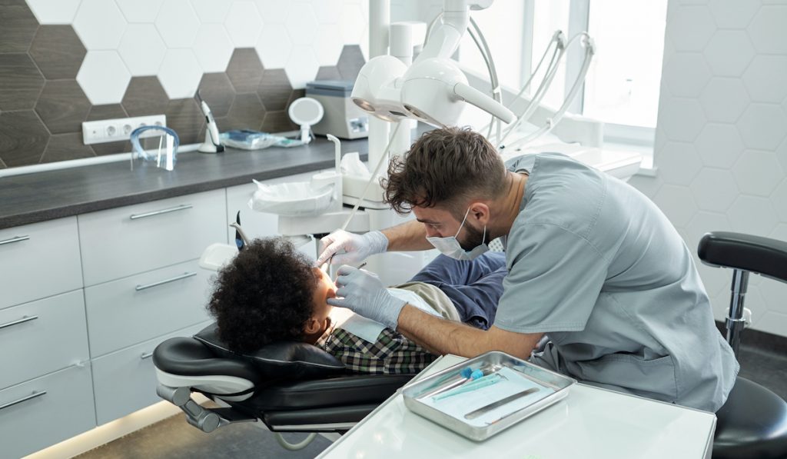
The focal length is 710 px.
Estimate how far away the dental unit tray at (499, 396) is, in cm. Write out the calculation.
Opposite edges: (402, 394), (574, 381)
Physical size ≈ 28.0 cm
Size in the image = sqrt((574 - 402)^2 + (394 - 381)^2) = 172 px
Depth = focal length * physical size / size in the image = 710 * 28.0 / 172 = 115.6 cm
